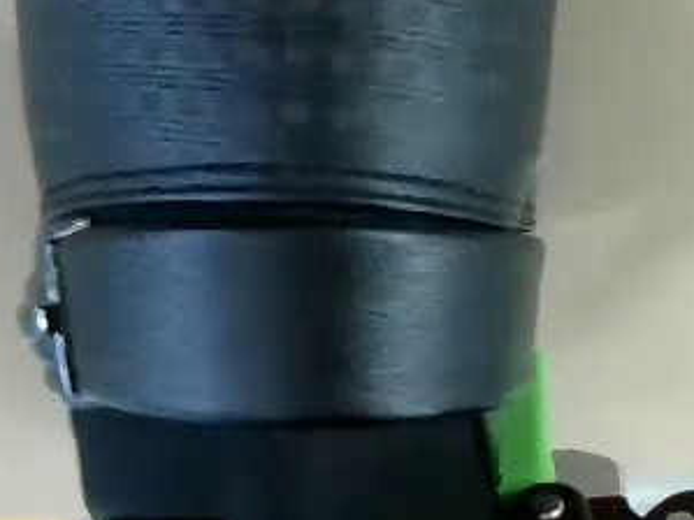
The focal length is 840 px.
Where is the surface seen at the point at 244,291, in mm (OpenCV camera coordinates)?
(-11, 3, 88)

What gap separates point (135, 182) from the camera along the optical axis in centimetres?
9.0

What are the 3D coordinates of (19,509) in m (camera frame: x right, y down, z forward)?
(-0.119, 0.090, 0.280)

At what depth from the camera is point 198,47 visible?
85 mm

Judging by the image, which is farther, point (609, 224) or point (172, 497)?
point (609, 224)

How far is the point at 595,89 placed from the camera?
176 mm

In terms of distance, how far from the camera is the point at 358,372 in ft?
0.296

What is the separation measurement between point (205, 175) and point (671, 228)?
0.151 meters

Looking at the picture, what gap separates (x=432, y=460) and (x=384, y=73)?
0.044 metres

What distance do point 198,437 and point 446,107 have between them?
4.6 centimetres

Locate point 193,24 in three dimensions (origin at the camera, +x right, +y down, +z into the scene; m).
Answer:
(-0.016, -0.024, 0.085)

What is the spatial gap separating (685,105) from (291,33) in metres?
0.126

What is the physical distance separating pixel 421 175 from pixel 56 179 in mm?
43

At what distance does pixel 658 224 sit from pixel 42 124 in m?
0.156

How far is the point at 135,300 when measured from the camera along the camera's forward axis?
0.092 m

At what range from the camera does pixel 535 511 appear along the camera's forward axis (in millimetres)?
106

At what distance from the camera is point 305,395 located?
90 mm

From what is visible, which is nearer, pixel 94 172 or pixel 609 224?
pixel 94 172

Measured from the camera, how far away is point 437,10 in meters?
0.087

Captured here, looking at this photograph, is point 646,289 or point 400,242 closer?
point 400,242

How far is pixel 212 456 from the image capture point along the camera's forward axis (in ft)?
0.309
